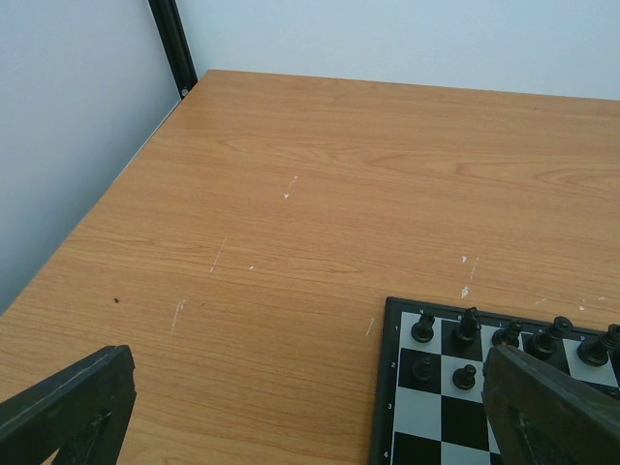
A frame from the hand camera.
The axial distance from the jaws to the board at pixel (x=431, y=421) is 0.114 meters.
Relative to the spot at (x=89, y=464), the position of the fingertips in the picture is higher.
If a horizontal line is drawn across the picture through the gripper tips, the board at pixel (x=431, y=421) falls below it.
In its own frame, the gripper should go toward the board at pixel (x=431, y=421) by 0.087 meters right and 0.159 meters down.
